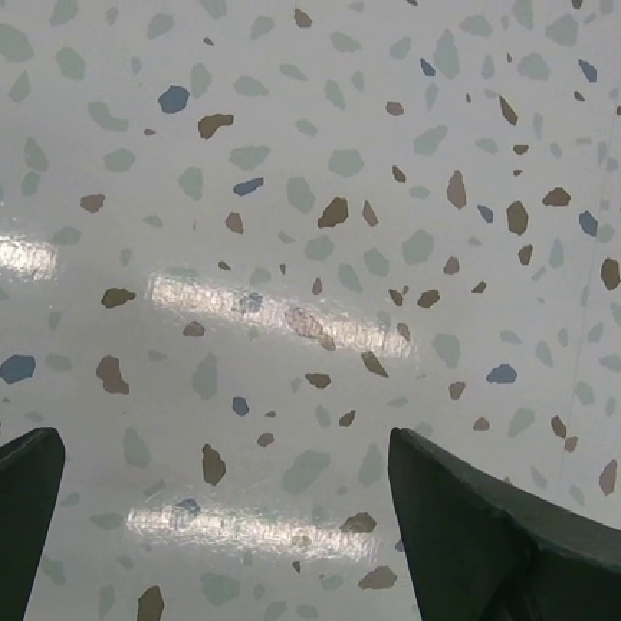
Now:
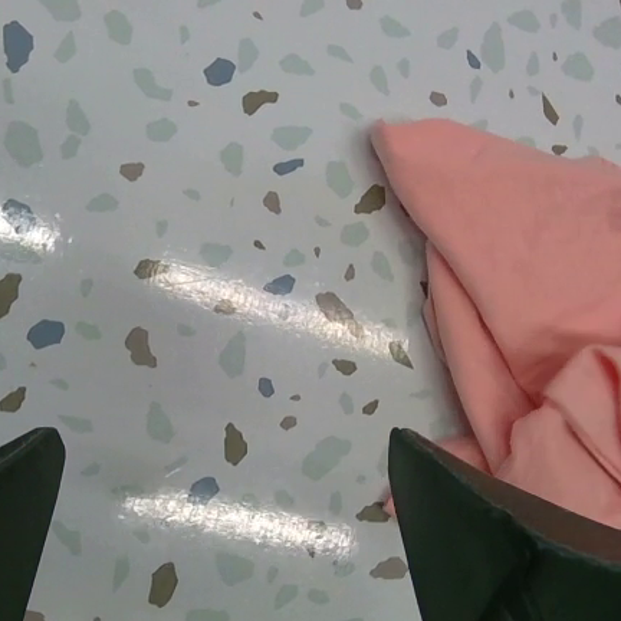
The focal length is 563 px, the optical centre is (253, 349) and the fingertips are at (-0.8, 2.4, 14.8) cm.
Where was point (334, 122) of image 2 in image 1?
[291, 140]
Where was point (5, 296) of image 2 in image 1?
out of view
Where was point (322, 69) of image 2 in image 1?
[276, 89]
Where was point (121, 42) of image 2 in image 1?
[74, 78]
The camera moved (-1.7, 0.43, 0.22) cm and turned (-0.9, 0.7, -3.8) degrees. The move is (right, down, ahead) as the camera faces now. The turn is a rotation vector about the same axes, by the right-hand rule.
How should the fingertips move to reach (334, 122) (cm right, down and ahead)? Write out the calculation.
In image 1: (291, 140)
Lens distortion: small
Without the rotation = (291, 140) rotated by (0.9, -0.7, 3.8) degrees = (298, 133)
Shift in x = 298 - 334 = -36 px
Pixels from centre = 298 - 253 = 45 px
Depth = (focal length * move right - pixels from centre * move ahead) / shift = (563 * (-1.7) - 45 * 0.22) / (-36) = (-957.1 - 9.9) / (-36) = -967 / (-36) = 26.9 cm
Right of the camera = (x - centre x) * depth / focal length = (334 - 253) * 26.9 / 563 = 3.9 cm
Down from the camera = (y - centre y) * depth / focal length = (122 - 349) * 26.9 / 563 = -10.8 cm
From the fingertips = (right, down, depth) - fingertips = (3.9, -10.8, 26.9) - (-0.8, 2.4, 14.8) = (4.7, -13.2, 12.1) cm
Between the fingers? no
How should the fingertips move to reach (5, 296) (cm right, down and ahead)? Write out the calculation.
In image 1: out of view, so can't triangulate
Estimated depth: about 23.6 cm
Right of the camera = (x - centre x) * depth / focal length = (5 - 253) * 23.6 / 563 = -10.4 cm
Down from the camera = (y - centre y) * depth / focal length = (296 - 349) * 23.6 / 563 = -2.2 cm
From the fingertips = (right, down, depth) - fingertips = (-10.4, -2.2, 23.6) - (-0.8, 2.4, 14.8) = (-9.6, -4.6, 8.8) cm
Between the fingers? no
